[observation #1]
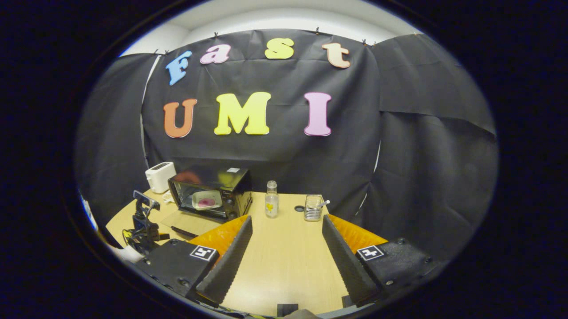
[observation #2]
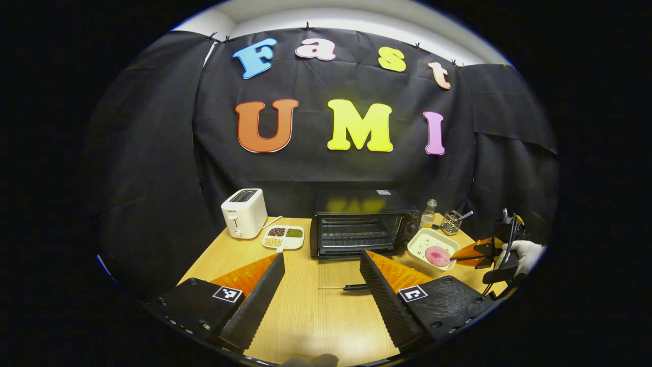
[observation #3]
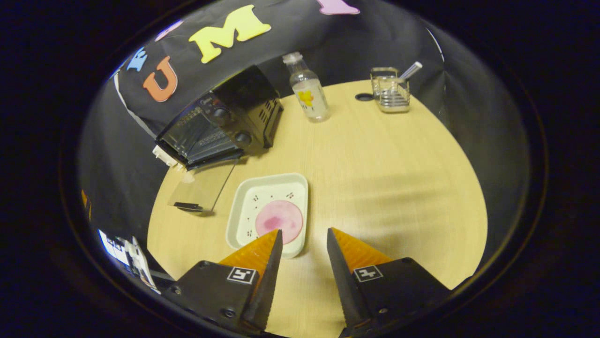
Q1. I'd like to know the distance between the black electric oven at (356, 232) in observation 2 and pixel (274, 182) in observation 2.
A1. approx 17.6 inches

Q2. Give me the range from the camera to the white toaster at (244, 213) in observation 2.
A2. 19.5 inches from the camera.

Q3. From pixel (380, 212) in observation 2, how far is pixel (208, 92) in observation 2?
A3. Around 38.6 inches.

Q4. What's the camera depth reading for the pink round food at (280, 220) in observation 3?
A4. About 8.6 inches from the camera.

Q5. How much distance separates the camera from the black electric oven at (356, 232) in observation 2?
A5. The black electric oven at (356, 232) in observation 2 sits about 21.4 inches away.

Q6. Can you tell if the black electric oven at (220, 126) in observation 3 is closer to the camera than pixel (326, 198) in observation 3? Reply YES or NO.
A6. NO

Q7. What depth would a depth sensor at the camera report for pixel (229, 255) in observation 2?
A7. Estimated at 16.9 inches.

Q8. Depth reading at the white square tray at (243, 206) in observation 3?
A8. It's roughly 10.3 inches from the lens.

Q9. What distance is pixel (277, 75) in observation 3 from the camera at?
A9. It's about 19.8 inches away.

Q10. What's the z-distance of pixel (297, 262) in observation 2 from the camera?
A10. Roughly 17.4 inches from the viewpoint.

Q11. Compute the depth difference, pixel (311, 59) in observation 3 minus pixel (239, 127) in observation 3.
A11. 5.8 inches more distance.

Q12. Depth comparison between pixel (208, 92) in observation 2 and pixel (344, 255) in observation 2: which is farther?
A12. Pixel (208, 92) in observation 2 lies farther out.

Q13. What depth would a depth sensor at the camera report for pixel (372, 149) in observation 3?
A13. It's about 9.5 inches away.

